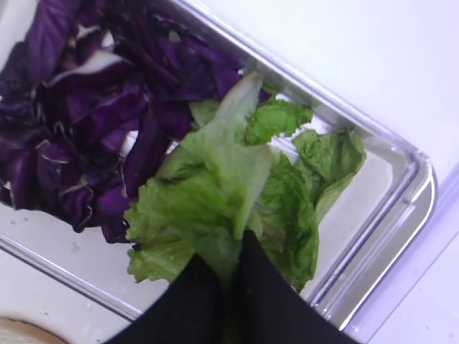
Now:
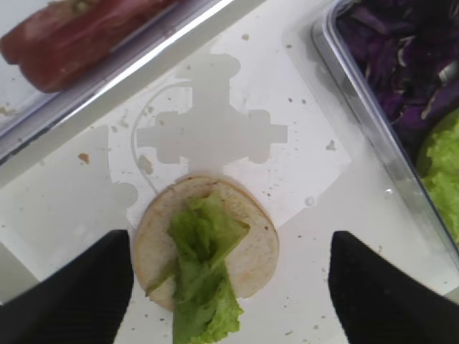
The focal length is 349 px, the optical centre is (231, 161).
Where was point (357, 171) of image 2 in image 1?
[113, 261]
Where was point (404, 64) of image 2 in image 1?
[66, 161]
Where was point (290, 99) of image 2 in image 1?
[11, 224]
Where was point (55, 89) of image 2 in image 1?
out of view
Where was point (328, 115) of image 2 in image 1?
[53, 222]
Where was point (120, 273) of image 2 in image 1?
on the gripper
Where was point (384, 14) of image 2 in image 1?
[10, 132]
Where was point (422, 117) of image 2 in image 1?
[124, 195]
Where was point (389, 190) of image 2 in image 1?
hidden
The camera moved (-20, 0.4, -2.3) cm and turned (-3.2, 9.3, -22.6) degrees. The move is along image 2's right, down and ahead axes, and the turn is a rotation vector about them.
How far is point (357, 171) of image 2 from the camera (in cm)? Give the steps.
In image 1: (113, 261)
Lens distortion: small
With the camera's turn undone = (113, 261) rotated by (3.2, -9.3, 22.6) degrees = (20, 180)
Disparity in x = 20 − 357 = -337 px
Pixels from centre = 20 − 231 = -211 px
Depth = (focal length × move right − pixels from centre × move ahead) ÷ disparity = (349 × (-20) − (-211) × (-2.3)) ÷ (-337) = (-6980 − 485.3) ÷ (-337) = -7465.3 ÷ (-337) = 22.2 cm
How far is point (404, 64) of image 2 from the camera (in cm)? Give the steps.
In image 1: (66, 161)
Lens distortion: small
With the camera's turn undone = (66, 161) rotated by (3.2, -9.3, 22.6) degrees = (9, 59)
Disparity in x = 9 − 404 = -395 px
Pixels from centre = 9 − 231 = -222 px
Depth = (focal length × move right − pixels from centre × move ahead) ÷ disparity = (349 × (-20) − (-222) × (-2.3)) ÷ (-395) = (-6980 − 510.6) ÷ (-395) = -7490.6 ÷ (-395) = 19.0 cm
